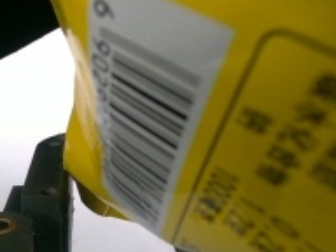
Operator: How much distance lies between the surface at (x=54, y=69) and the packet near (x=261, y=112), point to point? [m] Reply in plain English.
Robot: In the real scene, the surface at (x=54, y=69) and the packet near (x=261, y=112) are separated by 0.344 m, point to point.
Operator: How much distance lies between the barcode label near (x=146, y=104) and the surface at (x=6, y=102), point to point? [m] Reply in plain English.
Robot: In the real scene, the barcode label near (x=146, y=104) and the surface at (x=6, y=102) are separated by 0.318 m, point to point.
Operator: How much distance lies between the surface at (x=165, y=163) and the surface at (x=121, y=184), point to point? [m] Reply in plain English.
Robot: In the real scene, the surface at (x=165, y=163) and the surface at (x=121, y=184) are separated by 0.015 m, point to point.
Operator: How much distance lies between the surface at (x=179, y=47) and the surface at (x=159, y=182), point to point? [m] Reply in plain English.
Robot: In the real scene, the surface at (x=179, y=47) and the surface at (x=159, y=182) are separated by 0.025 m, point to point.
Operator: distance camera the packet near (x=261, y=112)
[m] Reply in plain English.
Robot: From the lens, the packet near (x=261, y=112) is about 0.049 m away.
